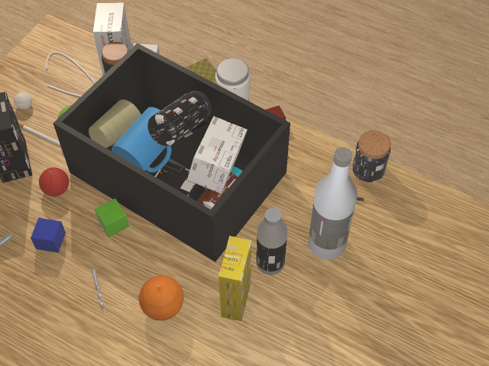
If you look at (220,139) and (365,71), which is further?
(365,71)

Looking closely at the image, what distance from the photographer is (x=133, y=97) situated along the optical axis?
1.654 metres

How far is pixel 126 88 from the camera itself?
1.613 meters

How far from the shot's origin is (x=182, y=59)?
8.824ft

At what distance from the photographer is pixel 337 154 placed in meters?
1.262

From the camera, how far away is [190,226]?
4.687ft

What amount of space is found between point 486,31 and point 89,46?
1.594m

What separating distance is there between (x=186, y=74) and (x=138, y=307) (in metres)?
0.477

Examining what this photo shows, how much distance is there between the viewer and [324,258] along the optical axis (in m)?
1.487

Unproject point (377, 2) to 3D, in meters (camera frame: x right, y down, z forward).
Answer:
(0.504, -0.683, 2.852)

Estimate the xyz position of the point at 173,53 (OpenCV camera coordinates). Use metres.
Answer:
(-0.256, -0.464, 2.706)

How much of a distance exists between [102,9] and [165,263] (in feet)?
1.931

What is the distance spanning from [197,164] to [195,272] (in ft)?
0.702

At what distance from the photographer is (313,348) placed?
4.552 feet

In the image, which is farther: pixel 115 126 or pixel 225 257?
pixel 115 126

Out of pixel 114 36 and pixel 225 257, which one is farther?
pixel 114 36

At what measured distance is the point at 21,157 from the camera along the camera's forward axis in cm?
154.5
